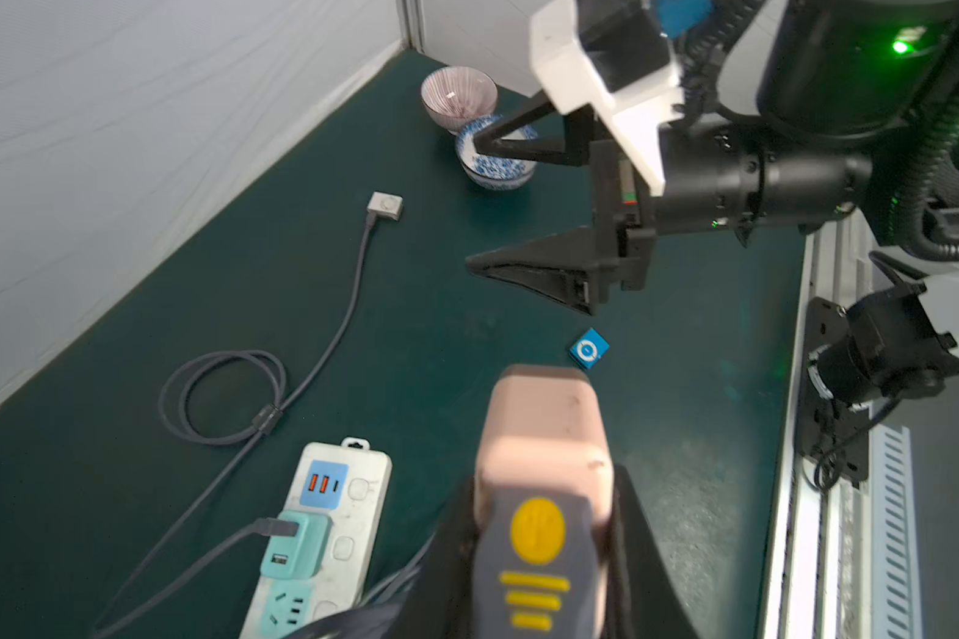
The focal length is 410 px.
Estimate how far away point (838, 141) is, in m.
0.18
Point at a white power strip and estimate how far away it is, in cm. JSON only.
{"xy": [342, 475], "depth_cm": 36.8}
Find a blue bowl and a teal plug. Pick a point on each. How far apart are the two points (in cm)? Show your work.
Blue bowl: at (496, 173), depth: about 58.1 cm
Teal plug: at (293, 554), depth: about 30.0 cm
Offset in the image plane: about 35.1 cm
Depth offset = 58.1 - 30.0 = 28.1 cm
Straight-line distance = sqrt(offset in the image plane^2 + depth offset^2) = sqrt(35.1^2 + 28.1^2) = 45.0 cm
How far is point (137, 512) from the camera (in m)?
0.37
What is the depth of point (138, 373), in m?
0.43
